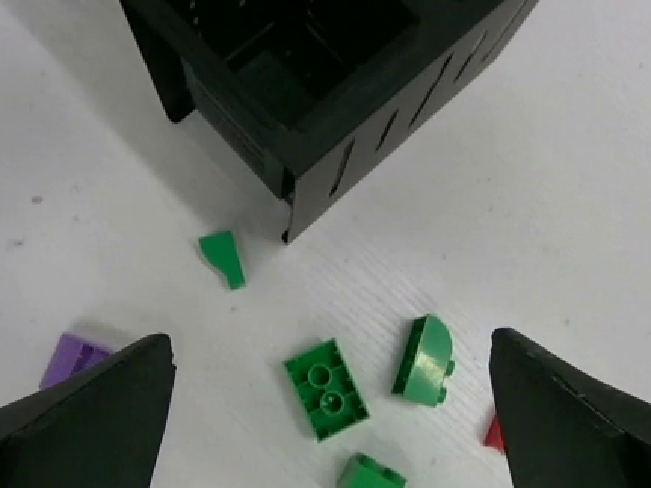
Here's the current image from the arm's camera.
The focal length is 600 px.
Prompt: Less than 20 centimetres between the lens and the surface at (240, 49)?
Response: no

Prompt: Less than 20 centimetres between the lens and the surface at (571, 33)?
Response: no

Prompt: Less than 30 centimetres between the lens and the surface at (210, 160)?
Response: no

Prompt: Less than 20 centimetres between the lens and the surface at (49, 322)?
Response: no

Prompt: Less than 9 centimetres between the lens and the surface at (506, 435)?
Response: no

